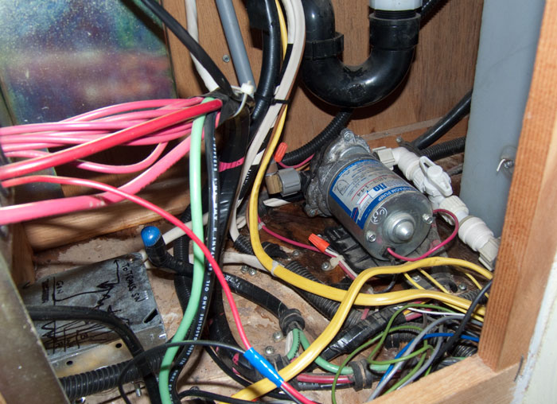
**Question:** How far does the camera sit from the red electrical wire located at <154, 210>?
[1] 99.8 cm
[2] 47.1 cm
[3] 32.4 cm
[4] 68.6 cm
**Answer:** 2

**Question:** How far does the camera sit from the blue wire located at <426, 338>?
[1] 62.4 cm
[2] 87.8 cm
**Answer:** 1

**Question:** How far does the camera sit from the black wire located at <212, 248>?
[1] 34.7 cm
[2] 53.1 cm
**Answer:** 2

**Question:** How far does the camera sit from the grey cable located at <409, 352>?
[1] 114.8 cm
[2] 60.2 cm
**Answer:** 2

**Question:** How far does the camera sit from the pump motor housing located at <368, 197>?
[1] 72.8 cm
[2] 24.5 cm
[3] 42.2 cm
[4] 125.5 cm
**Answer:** 1

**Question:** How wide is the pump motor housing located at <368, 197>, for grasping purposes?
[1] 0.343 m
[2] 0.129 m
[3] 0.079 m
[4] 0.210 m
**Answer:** 3

